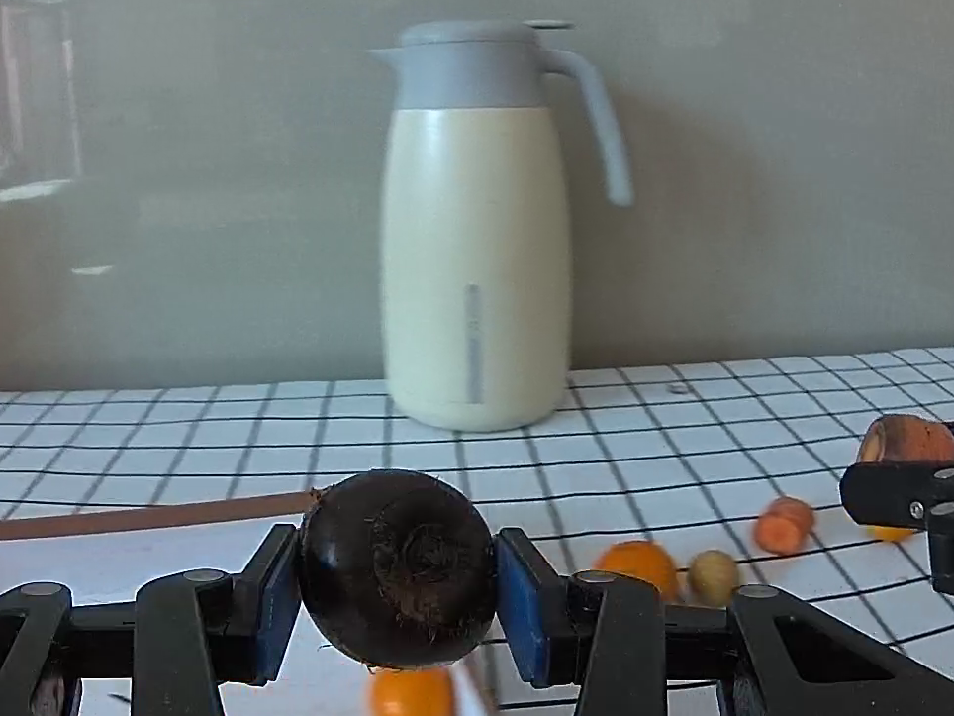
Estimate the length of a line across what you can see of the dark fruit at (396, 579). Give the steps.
Physical span ≈ 3.8 cm
Edges: (392, 471), (401, 668)
Span in pixels = √((401 - 392)² + (668 - 471)²) = 197 px
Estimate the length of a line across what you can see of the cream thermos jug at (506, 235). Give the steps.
Physical span ≈ 26.5 cm
Edges: (501, 22), (511, 426)
Span in pixels = √((511 - 501)² + (426 - 22)²) = 404 px
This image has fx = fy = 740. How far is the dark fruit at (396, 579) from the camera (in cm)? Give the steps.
Depth = focal length × physical span / span in pixels = 740 × 3.8 / 197 = 14.3 cm
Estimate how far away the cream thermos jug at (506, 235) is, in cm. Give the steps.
Depth = focal length × physical span / span in pixels = 740 × 26.5 / 404 = 48.5 cm
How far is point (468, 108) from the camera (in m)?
0.438
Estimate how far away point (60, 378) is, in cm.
63.1
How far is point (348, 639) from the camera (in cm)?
12.9
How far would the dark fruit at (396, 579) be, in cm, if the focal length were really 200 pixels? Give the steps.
Depth = focal length × physical span / span in pixels = 200 × 3.8 / 197 = 3.9 cm
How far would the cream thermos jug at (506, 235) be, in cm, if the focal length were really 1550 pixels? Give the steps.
Depth = focal length × physical span / span in pixels = 1550 × 26.5 / 404 = 101.7 cm
